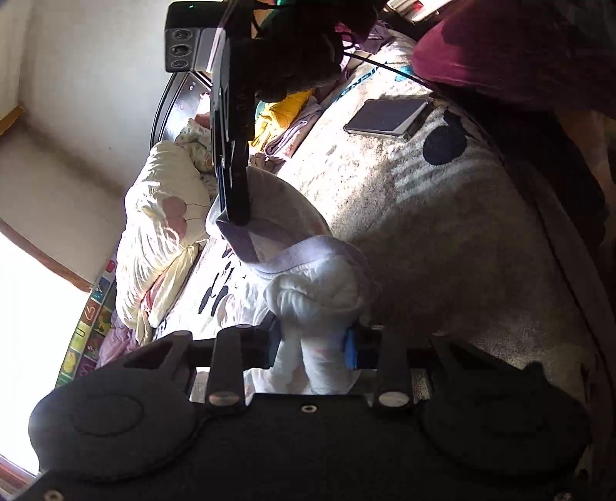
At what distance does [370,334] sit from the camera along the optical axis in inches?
4.31

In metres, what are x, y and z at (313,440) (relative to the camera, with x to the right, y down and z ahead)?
(0.001, 0.038, 0.048)

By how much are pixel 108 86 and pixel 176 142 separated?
28.48 inches

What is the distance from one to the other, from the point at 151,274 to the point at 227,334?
1.090 m

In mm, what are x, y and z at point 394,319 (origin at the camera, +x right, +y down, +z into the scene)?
(64, 53, 204)

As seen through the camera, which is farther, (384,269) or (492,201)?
(384,269)

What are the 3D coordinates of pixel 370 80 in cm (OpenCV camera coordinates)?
(12.4, -34.1, 50.4)

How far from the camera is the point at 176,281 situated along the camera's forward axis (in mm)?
958

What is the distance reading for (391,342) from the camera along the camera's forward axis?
9.1cm

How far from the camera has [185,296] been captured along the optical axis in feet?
2.747

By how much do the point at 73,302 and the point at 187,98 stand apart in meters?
1.409

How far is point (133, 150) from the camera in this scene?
152.9cm

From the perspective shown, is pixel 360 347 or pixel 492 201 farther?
pixel 492 201

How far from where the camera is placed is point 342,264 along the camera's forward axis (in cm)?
13.5

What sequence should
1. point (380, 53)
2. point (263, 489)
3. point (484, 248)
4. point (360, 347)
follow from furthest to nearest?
point (380, 53) → point (484, 248) → point (360, 347) → point (263, 489)

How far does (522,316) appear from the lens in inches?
5.07

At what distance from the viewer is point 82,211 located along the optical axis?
1.557 metres

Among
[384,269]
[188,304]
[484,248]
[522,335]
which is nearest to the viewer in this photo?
[522,335]

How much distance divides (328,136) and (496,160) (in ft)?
1.172

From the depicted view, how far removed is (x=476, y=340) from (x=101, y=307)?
1915 millimetres

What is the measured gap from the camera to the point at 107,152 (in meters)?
1.531

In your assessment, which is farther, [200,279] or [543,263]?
[200,279]

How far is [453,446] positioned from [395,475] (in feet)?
0.044
